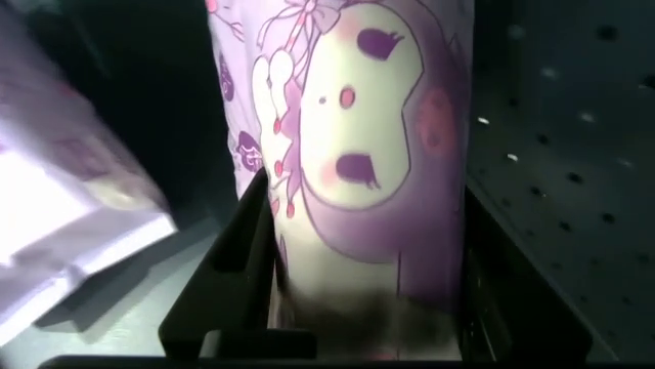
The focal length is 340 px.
The camera's distance to the point at 63,245 comes out to 14.1 centimetres.
The camera's distance to the point at 536,226 comes out to 19.7 centimetres.
The camera's distance to the point at 215,197 comes out to 22.9 centimetres.
The camera's distance to the point at 529,34 comes out to 15.0 centimetres.
The camera's distance to the point at 35,16 comes out to 21.0 centimetres.
